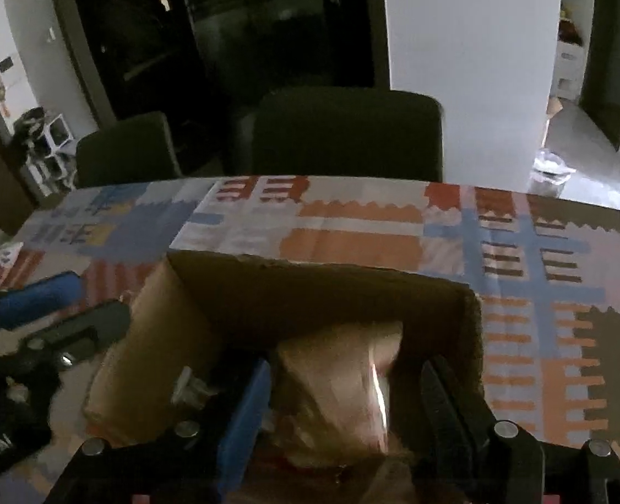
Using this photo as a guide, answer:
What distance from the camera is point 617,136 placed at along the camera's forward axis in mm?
1700

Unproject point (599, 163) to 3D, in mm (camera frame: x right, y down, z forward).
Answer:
(1929, -646, 1619)

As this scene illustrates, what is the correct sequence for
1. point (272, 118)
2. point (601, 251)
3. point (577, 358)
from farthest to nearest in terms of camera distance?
1. point (272, 118)
2. point (601, 251)
3. point (577, 358)

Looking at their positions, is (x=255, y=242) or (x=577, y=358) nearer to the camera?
(x=577, y=358)

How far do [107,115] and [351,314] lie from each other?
77.02 inches

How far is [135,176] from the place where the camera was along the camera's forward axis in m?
0.769

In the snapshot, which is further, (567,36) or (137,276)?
(567,36)

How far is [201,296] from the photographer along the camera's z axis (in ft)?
0.938

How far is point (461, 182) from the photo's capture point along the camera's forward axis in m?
1.320

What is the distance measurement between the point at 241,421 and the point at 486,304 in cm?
33.1

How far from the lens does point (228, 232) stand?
50.2 cm

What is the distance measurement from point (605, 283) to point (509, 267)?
145 mm

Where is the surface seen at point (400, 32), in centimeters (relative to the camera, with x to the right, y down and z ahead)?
(28.3, -74.9, 94.8)

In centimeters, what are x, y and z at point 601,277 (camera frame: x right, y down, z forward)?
(37.6, 2.7, 32.1)

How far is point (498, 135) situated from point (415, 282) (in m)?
1.223

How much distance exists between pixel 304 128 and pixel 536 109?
970mm

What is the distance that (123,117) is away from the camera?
166.2 centimetres

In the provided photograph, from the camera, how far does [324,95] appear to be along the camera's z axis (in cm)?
57.6

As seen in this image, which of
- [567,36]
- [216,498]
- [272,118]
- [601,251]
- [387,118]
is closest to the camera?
[216,498]

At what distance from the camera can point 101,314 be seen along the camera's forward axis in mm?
119

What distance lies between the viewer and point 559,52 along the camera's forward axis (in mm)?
2057

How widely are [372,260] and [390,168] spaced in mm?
220

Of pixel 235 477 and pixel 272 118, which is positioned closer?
pixel 235 477
